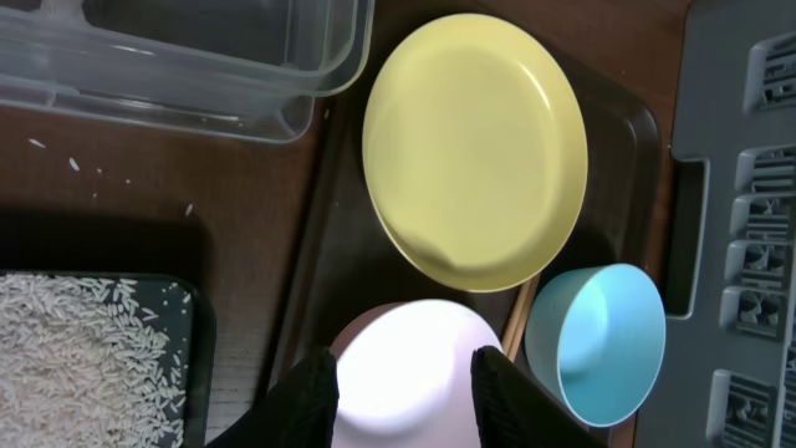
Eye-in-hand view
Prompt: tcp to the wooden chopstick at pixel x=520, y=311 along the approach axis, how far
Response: 178 mm.

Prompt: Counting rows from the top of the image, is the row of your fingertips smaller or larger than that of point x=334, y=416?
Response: Smaller.

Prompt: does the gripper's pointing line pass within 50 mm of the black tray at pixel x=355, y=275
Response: No.

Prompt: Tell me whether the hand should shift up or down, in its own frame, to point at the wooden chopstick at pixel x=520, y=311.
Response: Down.

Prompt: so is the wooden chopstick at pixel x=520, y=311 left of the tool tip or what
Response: No.

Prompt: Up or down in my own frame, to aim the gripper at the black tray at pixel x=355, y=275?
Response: Down.

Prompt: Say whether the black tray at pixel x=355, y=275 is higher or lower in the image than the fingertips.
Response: Higher.

